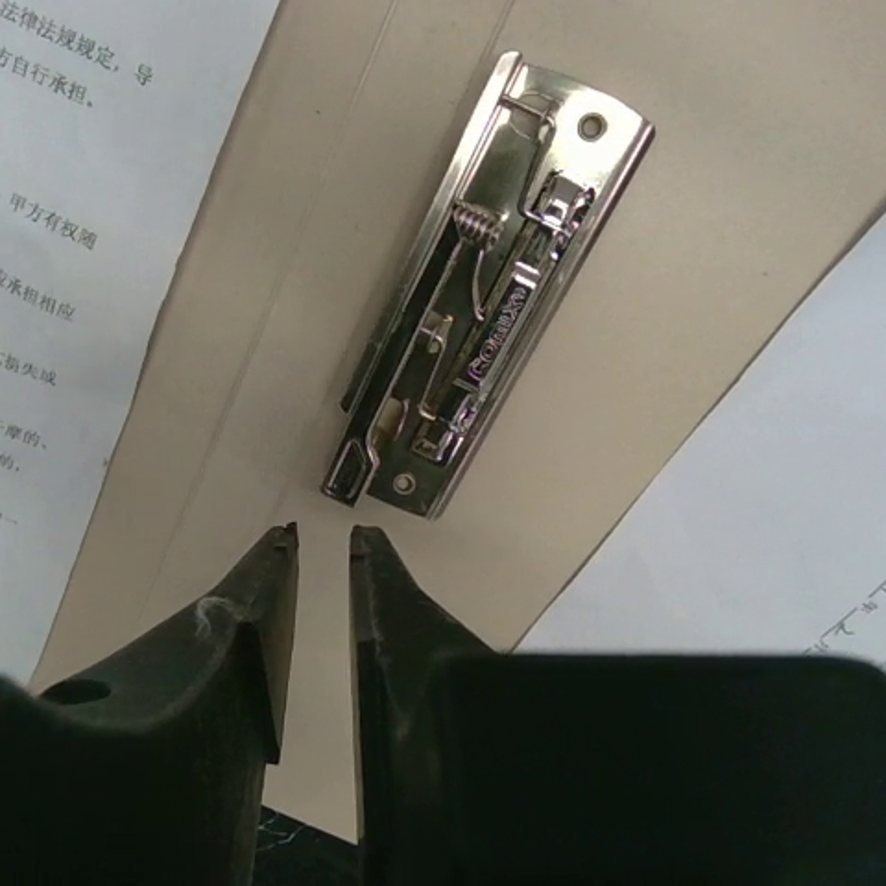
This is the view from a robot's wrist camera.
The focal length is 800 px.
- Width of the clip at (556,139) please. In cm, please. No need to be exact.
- 3 centimetres
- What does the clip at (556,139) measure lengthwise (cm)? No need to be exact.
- 10 centimetres
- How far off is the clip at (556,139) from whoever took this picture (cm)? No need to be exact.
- 16 centimetres
